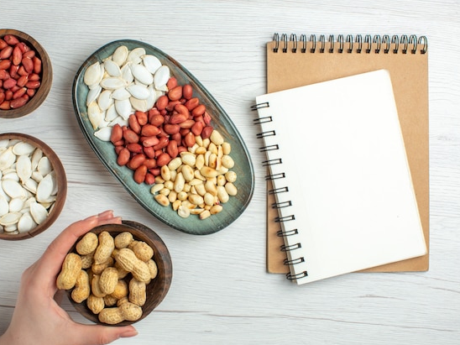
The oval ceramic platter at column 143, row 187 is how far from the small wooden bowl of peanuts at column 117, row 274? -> around 9.4 centimeters
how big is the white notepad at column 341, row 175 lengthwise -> around 17.7 centimeters
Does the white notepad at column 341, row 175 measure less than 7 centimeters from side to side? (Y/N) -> N
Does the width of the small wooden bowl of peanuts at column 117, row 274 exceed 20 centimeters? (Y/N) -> N
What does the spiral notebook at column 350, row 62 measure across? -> around 15.0 centimeters
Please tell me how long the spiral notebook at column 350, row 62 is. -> around 22.3 centimeters
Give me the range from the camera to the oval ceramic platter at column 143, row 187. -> around 71.8 centimeters
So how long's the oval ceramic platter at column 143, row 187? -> around 20.1 centimeters
